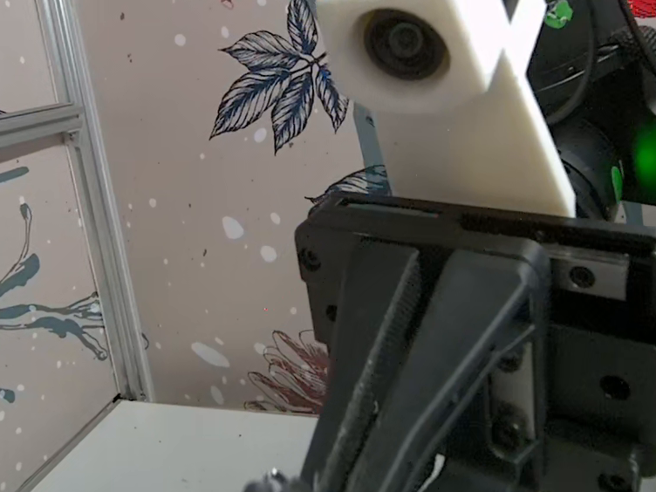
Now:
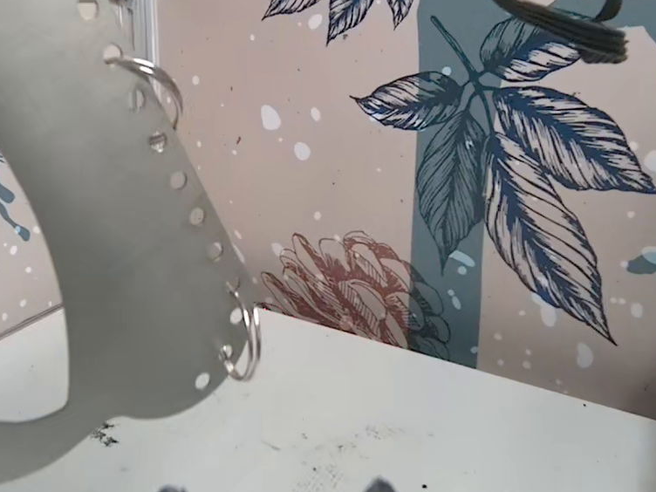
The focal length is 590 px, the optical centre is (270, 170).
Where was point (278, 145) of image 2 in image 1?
[244, 251]
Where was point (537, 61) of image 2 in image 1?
hidden
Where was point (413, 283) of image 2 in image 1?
hidden
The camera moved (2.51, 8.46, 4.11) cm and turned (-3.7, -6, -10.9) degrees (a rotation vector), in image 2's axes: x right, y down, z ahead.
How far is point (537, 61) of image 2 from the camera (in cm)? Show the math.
In image 1: hidden, so can't triangulate
Depth by eye: about 61.1 cm
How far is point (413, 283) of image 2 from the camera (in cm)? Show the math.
In image 1: hidden, so can't triangulate
Depth by eye: about 73.9 cm
